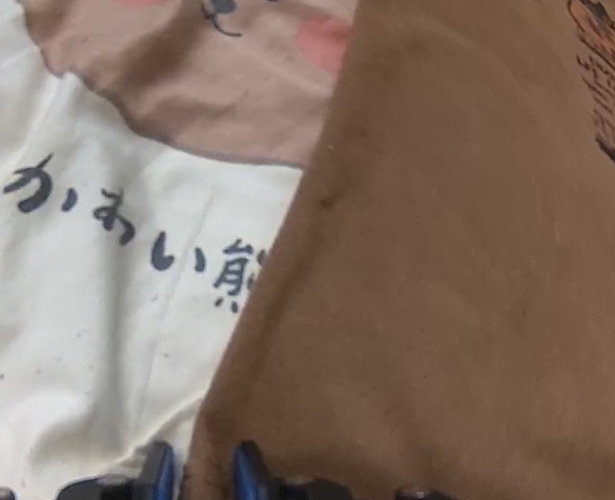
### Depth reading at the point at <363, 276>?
around 0.174 m

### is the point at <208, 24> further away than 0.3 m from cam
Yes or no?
no

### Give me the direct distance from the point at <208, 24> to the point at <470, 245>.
around 0.132 m

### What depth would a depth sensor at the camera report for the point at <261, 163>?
around 0.188 m

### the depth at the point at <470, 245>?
around 0.196 m

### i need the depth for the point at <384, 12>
around 0.231 m

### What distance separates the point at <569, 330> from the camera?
around 0.202 m

